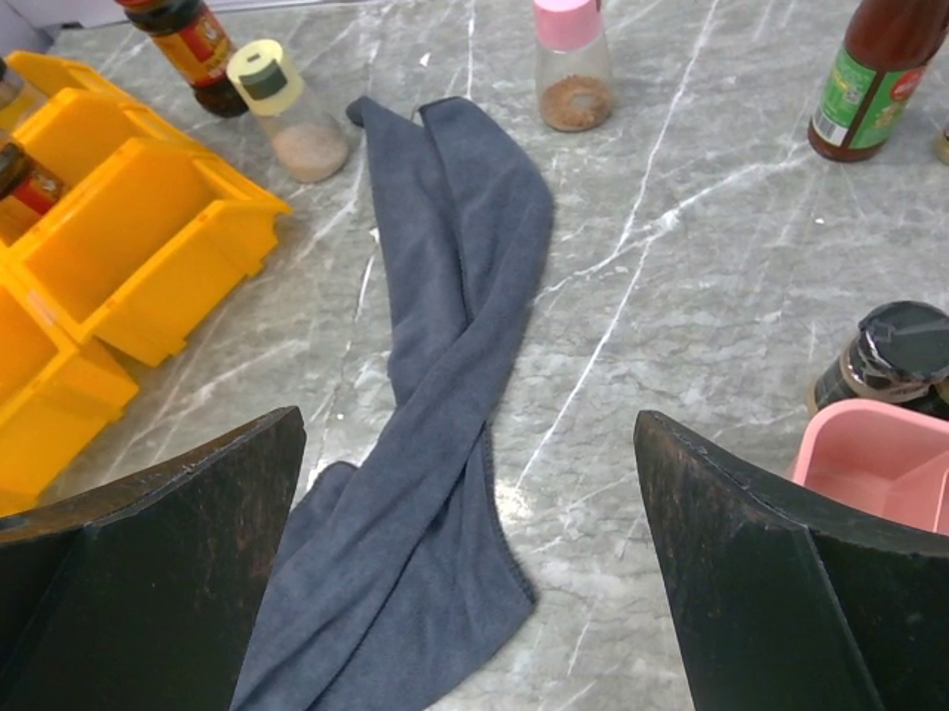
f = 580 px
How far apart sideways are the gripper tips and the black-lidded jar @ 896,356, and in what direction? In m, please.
right 0.190 m

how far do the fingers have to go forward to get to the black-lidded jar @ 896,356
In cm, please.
8.5 cm

